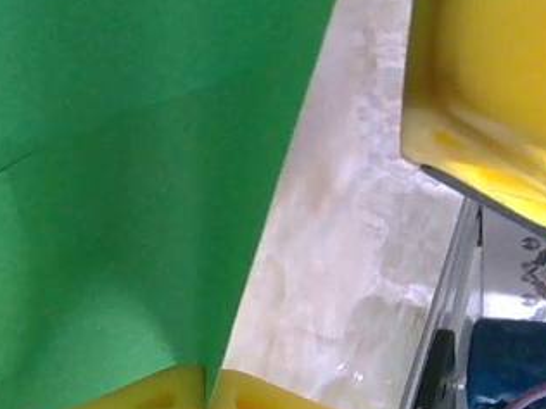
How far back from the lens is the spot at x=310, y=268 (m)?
0.203 m.
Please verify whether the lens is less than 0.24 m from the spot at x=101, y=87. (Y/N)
Y.
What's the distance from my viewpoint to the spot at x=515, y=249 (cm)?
64.0 cm.
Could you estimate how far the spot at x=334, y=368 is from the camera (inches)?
9.2 in.
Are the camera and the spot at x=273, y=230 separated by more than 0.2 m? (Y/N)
N.
